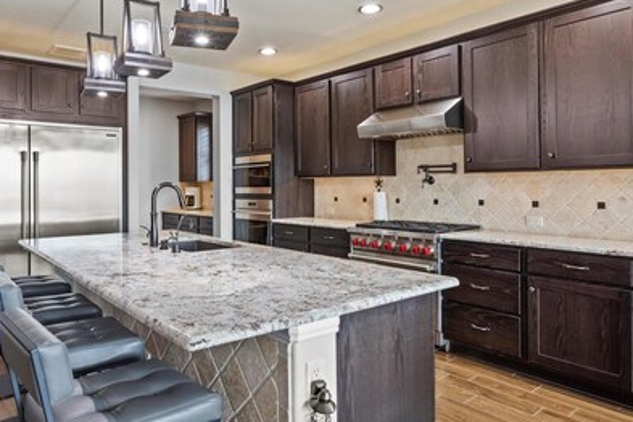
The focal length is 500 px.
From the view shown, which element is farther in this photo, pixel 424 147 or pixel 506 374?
pixel 424 147

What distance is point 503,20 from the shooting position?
396 cm

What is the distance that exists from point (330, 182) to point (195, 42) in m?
3.68

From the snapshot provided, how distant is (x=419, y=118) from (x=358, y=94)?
0.94m

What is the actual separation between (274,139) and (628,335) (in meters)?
3.63

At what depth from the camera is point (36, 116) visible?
4.39 m

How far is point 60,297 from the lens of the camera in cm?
276

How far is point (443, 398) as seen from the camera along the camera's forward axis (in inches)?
119

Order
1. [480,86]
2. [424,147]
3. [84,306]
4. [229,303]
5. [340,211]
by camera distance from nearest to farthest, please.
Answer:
[229,303], [84,306], [480,86], [424,147], [340,211]

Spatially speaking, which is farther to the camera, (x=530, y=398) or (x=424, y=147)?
(x=424, y=147)

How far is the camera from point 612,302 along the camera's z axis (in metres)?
2.89

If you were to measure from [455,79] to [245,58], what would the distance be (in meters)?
2.46

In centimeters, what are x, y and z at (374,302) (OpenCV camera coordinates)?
(18, 29, 164)

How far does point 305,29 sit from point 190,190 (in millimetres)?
3836

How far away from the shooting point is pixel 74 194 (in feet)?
15.0

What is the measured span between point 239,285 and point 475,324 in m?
2.26

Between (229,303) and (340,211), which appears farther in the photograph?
(340,211)

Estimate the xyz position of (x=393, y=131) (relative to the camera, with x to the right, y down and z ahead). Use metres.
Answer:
(0.66, -0.69, 4.28)

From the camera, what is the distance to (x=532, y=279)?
323 cm

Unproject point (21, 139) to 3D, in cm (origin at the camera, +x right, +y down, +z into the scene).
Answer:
(-261, -64, 427)

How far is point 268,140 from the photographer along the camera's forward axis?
215 inches

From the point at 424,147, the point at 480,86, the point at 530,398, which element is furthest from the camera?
the point at 424,147

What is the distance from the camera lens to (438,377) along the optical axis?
11.0 feet
